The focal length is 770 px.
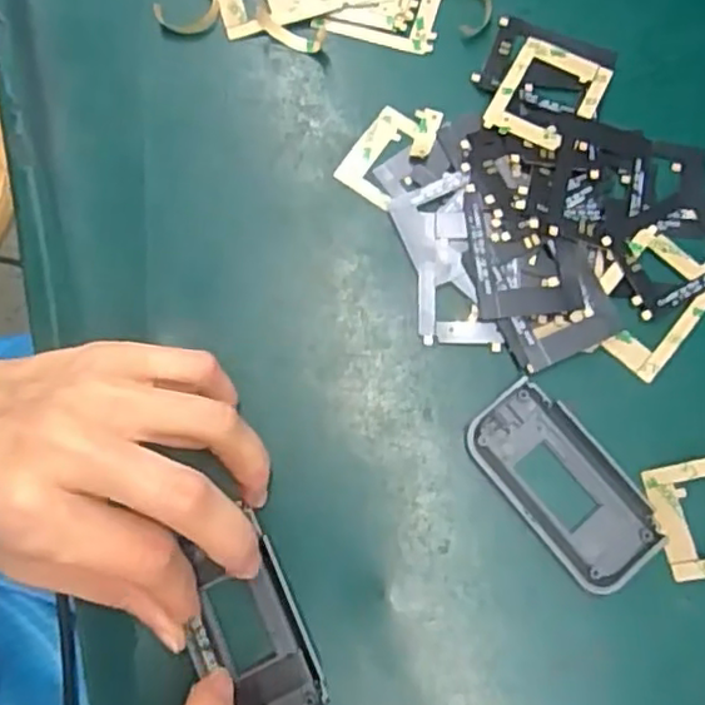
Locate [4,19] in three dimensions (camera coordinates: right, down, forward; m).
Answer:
(-0.154, -0.148, 0.333)

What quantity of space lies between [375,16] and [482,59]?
0.168ft

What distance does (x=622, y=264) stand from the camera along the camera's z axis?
0.300 metres

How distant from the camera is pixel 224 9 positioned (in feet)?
1.083

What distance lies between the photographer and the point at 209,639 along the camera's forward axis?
282 millimetres

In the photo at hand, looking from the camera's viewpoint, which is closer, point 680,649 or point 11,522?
point 11,522

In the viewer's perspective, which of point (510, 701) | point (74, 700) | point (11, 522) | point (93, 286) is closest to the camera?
point (11, 522)

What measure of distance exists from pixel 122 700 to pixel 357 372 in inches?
5.50

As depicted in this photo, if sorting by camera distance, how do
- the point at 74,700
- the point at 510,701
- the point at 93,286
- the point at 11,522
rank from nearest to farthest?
1. the point at 11,522
2. the point at 510,701
3. the point at 93,286
4. the point at 74,700

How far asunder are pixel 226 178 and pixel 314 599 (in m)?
0.167

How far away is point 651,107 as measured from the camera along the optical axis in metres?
0.315

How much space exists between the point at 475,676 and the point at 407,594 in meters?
0.036

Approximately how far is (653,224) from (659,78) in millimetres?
69

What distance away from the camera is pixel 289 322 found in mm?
302

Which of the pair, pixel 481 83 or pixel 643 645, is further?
pixel 481 83

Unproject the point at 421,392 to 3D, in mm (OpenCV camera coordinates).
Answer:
(27, 15, 299)

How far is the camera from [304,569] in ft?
0.951

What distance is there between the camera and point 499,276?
29.8cm

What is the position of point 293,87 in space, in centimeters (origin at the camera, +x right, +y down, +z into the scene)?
(-2.5, -11.5, 32.4)

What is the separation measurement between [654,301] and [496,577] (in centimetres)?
12.1

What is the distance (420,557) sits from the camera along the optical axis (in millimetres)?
288

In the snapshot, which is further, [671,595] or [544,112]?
[544,112]

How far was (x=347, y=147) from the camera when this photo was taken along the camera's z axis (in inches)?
12.47
